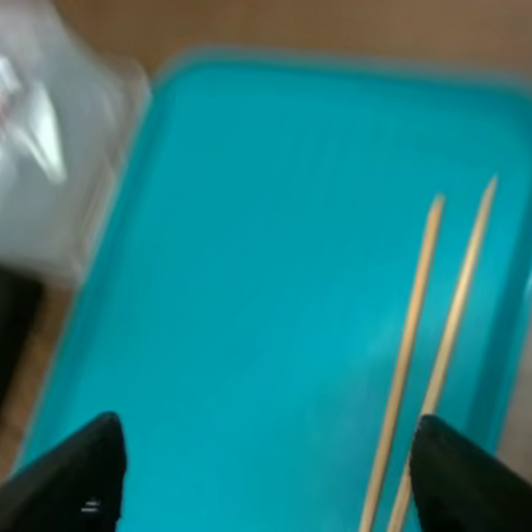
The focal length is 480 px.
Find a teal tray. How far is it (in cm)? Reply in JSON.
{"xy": [232, 337], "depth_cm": 33.0}
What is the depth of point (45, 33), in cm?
40.3
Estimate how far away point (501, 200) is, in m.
0.284
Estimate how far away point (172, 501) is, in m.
0.323
